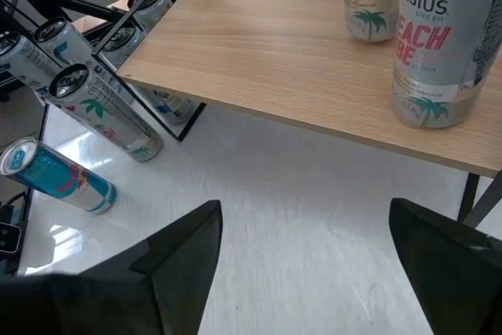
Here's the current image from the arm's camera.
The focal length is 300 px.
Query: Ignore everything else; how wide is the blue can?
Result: 0.052 metres
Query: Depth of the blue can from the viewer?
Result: 0.370 metres
